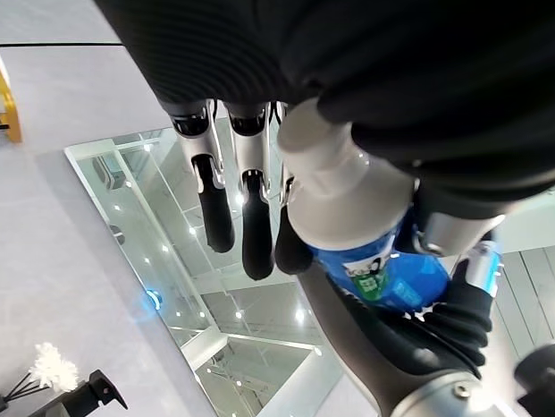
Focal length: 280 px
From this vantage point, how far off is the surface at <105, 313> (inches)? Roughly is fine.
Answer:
approx. 19 in
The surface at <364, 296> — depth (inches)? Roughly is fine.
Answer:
approx. 6 in
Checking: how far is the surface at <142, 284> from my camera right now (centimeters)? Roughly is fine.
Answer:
approx. 54 cm
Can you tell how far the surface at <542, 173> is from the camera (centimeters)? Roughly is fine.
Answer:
approx. 6 cm
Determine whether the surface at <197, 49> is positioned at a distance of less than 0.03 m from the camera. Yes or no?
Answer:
no
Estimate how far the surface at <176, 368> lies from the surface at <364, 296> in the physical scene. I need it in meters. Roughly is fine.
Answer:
approx. 0.52 m
